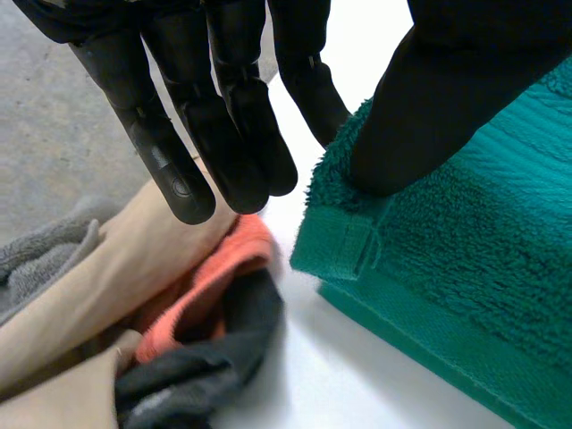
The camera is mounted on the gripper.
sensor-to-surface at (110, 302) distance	0.213 m.
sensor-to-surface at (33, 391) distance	0.162 m.
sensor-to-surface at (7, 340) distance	0.177 m.
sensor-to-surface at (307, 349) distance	0.193 m.
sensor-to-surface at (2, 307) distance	0.214 m.
